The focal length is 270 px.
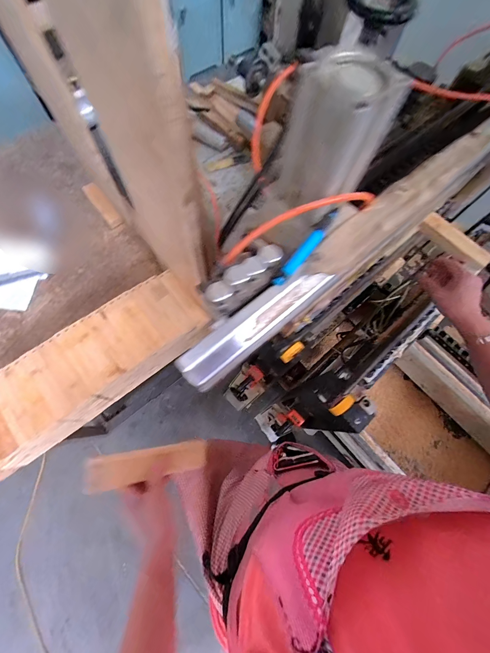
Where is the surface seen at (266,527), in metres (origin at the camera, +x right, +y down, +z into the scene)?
(0.023, 0.208, 0.274)

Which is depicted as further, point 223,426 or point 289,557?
point 223,426

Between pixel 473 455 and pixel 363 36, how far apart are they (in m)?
1.698

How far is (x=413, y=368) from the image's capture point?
51.34 inches

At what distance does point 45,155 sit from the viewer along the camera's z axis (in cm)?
97.4

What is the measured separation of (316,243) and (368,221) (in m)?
0.082

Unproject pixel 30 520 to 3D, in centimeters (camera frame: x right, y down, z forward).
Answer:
(-90.3, 81.8, 111.8)

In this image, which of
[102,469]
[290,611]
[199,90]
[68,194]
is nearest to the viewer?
[290,611]

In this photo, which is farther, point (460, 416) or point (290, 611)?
point (460, 416)

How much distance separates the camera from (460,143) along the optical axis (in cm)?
37.3

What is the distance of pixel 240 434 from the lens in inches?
54.33

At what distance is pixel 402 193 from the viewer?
32.7 cm

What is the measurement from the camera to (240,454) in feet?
2.381

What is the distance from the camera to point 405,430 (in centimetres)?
137.2

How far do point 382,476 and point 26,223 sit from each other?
1157mm

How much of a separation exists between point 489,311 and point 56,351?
2046mm

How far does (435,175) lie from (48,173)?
1165mm

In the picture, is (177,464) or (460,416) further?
(460,416)

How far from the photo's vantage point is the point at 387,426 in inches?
53.77

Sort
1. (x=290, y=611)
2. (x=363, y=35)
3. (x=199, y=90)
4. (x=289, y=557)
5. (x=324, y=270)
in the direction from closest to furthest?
(x=290, y=611), (x=289, y=557), (x=324, y=270), (x=363, y=35), (x=199, y=90)

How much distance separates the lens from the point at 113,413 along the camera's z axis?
1.206m

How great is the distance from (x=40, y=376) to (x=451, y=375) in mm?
1517

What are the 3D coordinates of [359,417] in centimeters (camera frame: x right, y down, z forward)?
(23.3, 18.5, 53.9)
